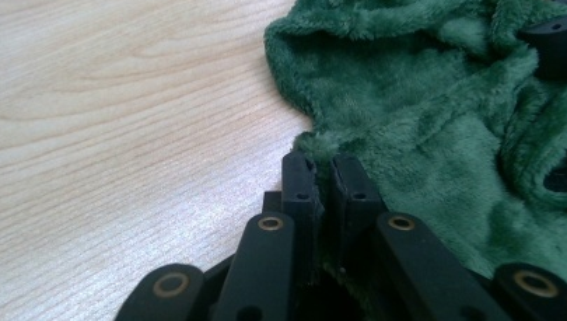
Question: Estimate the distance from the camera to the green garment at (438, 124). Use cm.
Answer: 9.6

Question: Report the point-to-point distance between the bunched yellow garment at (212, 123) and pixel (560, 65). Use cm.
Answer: can't see any bunched yellow garment

